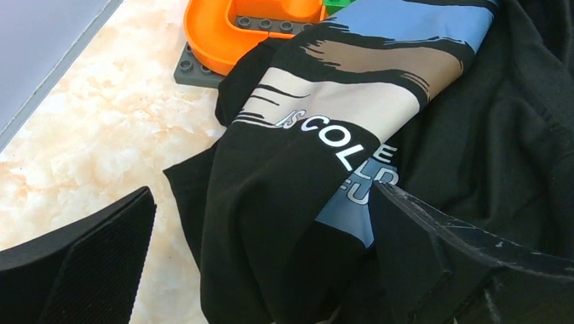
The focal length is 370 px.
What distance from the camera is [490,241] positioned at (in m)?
0.091

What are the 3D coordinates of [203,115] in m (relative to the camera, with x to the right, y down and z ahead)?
(-0.057, -0.032, 0.248)

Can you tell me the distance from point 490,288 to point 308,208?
3.09 inches

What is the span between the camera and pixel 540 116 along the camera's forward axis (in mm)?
167

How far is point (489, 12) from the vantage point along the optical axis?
0.217 m

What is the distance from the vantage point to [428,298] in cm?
10.2

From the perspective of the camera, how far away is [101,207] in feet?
0.717

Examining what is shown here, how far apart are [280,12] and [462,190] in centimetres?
17.4

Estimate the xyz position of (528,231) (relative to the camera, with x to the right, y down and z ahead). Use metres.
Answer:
(0.099, 0.028, 0.157)

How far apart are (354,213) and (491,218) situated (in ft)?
0.185

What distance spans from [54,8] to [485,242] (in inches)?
14.39

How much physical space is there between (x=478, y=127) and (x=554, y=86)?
3.7 cm

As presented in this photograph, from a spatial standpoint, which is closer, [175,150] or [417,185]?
[417,185]

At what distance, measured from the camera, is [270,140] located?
171 mm

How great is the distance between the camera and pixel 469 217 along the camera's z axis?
0.532 feet

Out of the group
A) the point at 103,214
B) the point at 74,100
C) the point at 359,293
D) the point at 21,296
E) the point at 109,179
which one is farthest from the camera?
the point at 74,100

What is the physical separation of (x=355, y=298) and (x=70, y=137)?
208mm

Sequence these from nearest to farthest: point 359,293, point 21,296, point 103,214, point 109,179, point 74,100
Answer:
point 21,296, point 103,214, point 359,293, point 109,179, point 74,100

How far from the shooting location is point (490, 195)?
0.533 feet

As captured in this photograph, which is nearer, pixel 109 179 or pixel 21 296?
pixel 21 296

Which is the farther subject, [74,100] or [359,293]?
[74,100]

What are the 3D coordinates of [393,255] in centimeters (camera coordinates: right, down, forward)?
(3.6, 3.2, 12.9)

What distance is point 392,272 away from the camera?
131 mm
